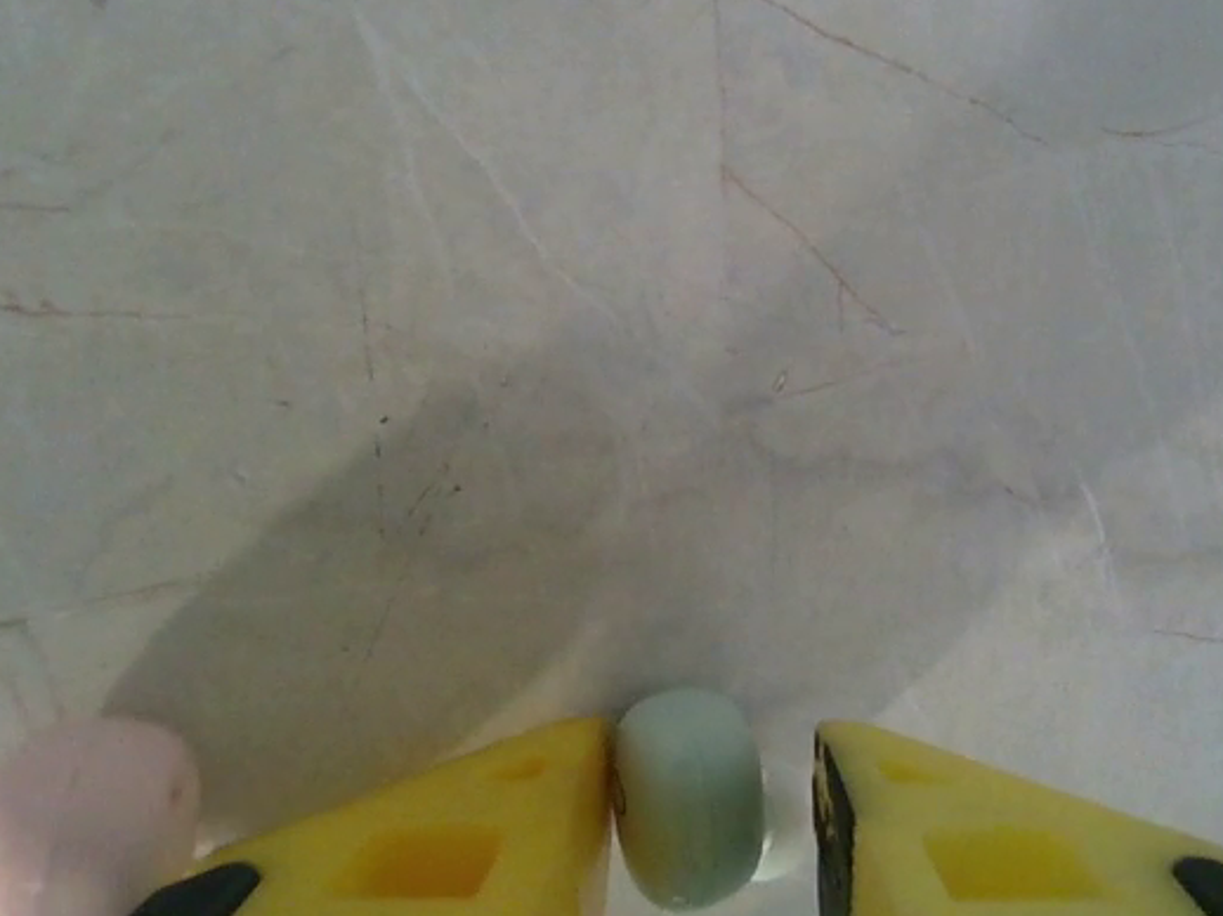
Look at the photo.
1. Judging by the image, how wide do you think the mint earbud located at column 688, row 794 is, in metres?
0.014m
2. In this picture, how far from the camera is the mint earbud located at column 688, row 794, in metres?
0.083m
